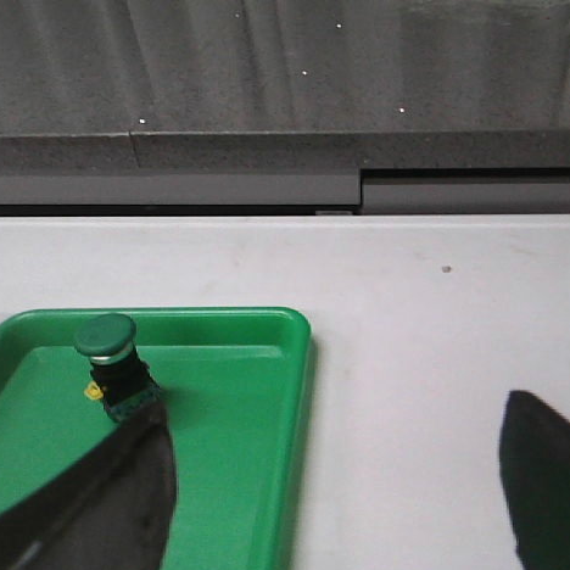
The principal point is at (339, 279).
Camera-frame coordinates of the green button (x right, y down, z forward), in inches?

(-6.0, 1.5, 15.1)

